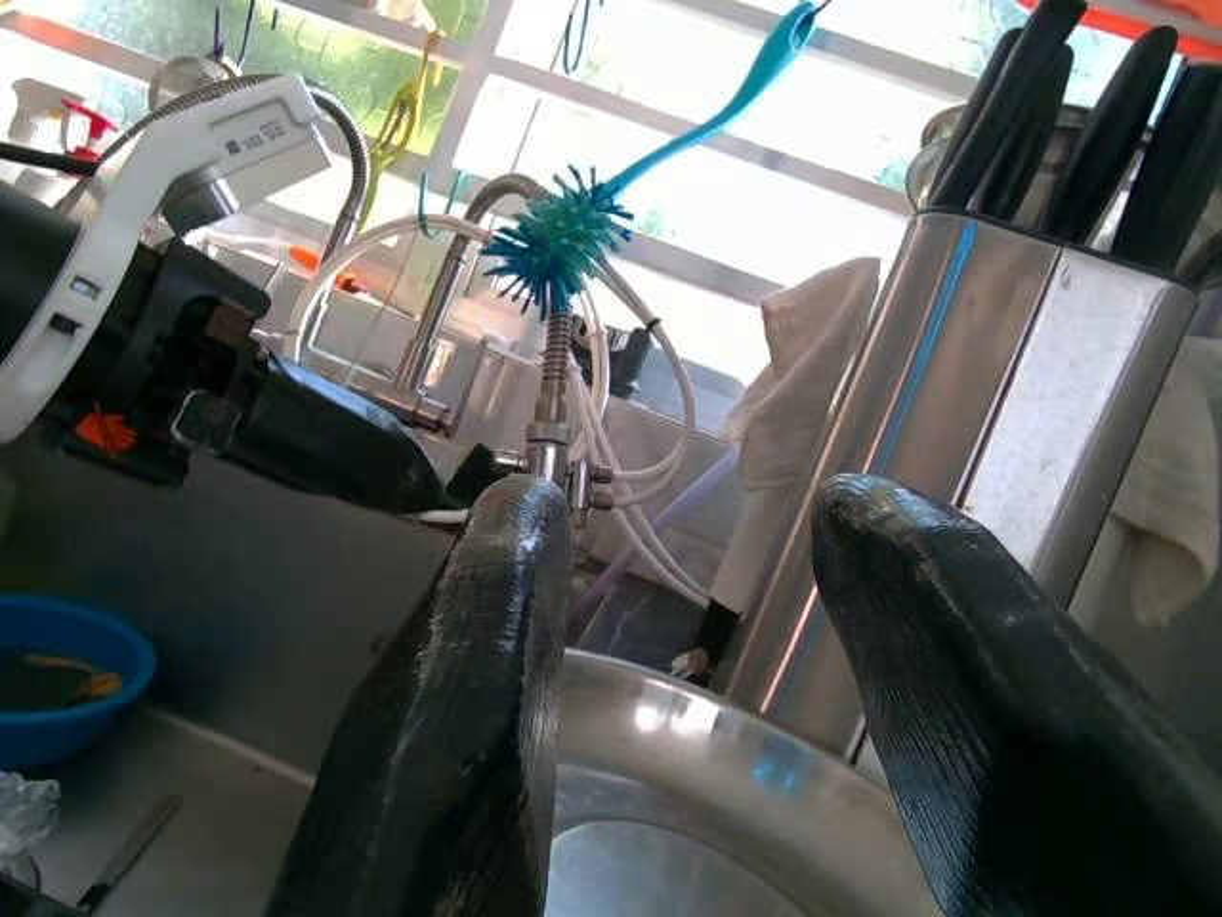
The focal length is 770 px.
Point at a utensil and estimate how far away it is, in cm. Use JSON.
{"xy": [1114, 132], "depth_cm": 33.0}
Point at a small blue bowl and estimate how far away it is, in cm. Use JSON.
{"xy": [35, 625], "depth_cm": 57.6}
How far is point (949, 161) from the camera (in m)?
0.34
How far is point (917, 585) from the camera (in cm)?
7.4
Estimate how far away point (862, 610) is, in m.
0.09
